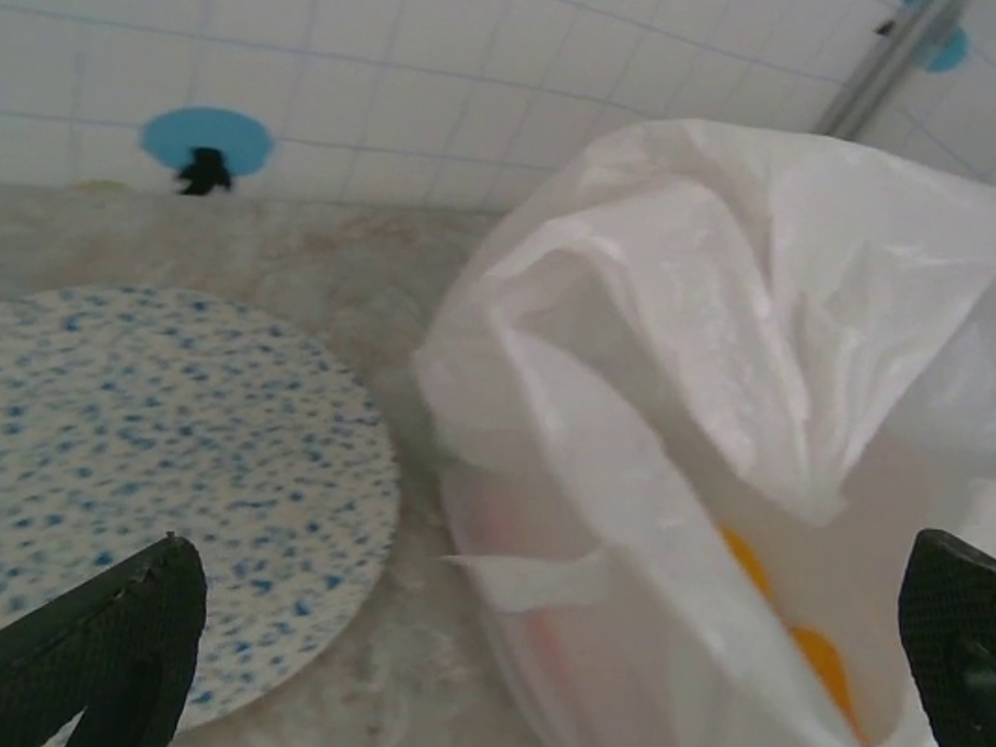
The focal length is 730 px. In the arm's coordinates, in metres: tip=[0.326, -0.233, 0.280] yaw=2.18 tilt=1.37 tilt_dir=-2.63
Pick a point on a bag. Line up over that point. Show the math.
Bag: pixel (768, 301)
Where the gripper would land: below the image
Offset right in the image ≈ 0.096 m
Offset up in the image ≈ 0.141 m
Image right, in the arm's axes = (cos(yaw), sin(yaw)) = (cos(2.18), sin(2.18)) = (-0.572, 0.820)
Image up, in the arm's axes = (-sin(yaw), cos(yaw)) = (-0.820, -0.572)
Move = offset right × image right + offset up × image up = 0.096 × (-0.572, 0.820) + 0.141 × (-0.820, -0.572) = (-0.171, -0.002) m
Goal = tip + move = (0.326, -0.233) + (-0.171, -0.002) = (0.155, -0.235) m
Distance to move = √((-0.171)² + (-0.002)²) = 0.171 m
Already lined up (within 0.02 m)? 0.171 ≥ 0.02, so no
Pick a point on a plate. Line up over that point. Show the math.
Plate: pixel (138, 432)
Where the gripper would land: below the image
Offset right in the image ≈ -0.115 m
Offset up in the image ≈ 0.199 m
Image right, in the arm's axes = (cos(yaw), sin(yaw)) = (cos(2.18), sin(2.18)) = (-0.572, 0.820)
Image up, in the arm's axes = (-sin(yaw), cos(yaw)) = (-0.820, -0.572)
Move = offset right × image right + offset up × image up = -0.115 × (-0.572, 0.820) + 0.199 × (-0.820, -0.572) = (-0.097, -0.208) m
Goal = tip + move = (0.326, -0.233) + (-0.097, -0.208) = (0.229, -0.441) m
Distance to move = √((-0.097)² + (-0.208)²) = 0.230 m
Already lined up (within 0.02 m)? 0.230 ≥ 0.02, so no
